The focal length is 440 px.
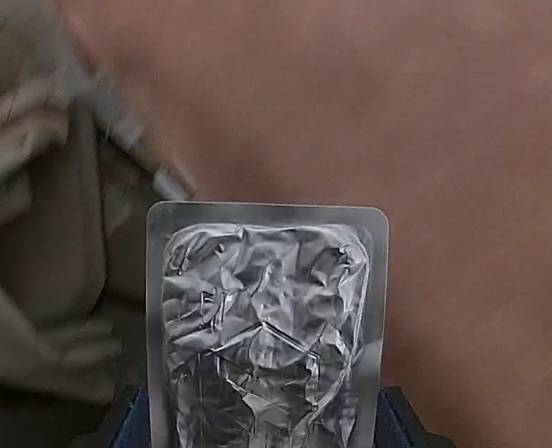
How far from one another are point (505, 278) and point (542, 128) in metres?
0.09

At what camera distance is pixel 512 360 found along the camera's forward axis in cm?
17.8

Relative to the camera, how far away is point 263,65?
250 mm

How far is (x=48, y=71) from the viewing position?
69.9 cm

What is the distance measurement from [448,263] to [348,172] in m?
0.07

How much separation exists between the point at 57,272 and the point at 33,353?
135mm

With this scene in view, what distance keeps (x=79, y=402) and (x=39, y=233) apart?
1.390ft

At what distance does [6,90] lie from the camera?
68.4cm

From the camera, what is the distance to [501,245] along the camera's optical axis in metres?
0.20

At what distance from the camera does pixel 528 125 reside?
21.2cm

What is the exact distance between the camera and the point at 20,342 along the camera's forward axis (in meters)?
0.54

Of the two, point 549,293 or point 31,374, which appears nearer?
point 549,293

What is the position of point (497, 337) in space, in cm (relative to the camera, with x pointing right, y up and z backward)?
(10.4, -5.0, -18.3)

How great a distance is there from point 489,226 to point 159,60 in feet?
0.72

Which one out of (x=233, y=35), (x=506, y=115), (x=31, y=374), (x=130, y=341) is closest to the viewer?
(x=506, y=115)

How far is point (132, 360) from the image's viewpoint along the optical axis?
0.94 m

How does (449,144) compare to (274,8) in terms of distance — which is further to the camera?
(274,8)

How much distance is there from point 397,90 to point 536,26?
11.9 cm

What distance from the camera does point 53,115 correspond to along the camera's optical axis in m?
0.57

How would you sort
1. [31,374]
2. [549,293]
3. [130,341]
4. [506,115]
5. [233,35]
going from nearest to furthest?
[549,293] → [506,115] → [233,35] → [31,374] → [130,341]

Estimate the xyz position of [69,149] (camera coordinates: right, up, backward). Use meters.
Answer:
(-0.316, 0.124, -0.624)

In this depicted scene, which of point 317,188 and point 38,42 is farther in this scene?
point 38,42

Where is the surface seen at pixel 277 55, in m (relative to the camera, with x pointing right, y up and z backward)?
(0.001, 0.101, -0.251)
